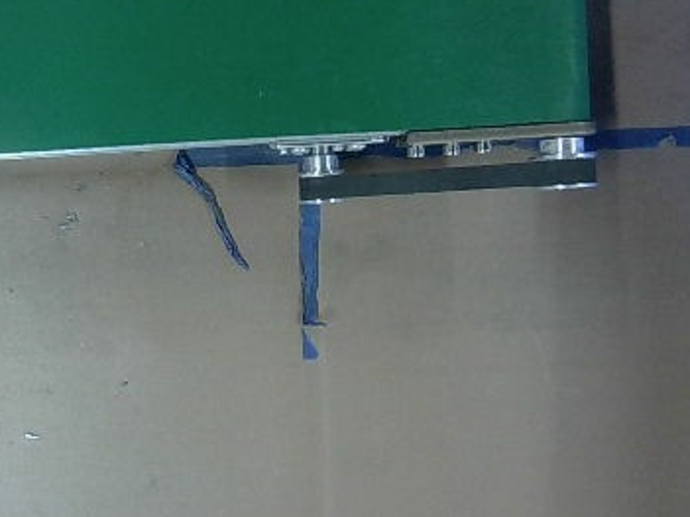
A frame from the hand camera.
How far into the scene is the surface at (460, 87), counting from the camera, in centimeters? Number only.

38.4

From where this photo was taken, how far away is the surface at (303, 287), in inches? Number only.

17.8

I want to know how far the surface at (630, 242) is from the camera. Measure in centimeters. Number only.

47.3

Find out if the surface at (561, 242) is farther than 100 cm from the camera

No.

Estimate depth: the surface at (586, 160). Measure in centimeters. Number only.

39.3

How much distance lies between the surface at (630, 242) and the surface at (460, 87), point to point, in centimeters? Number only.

14.4

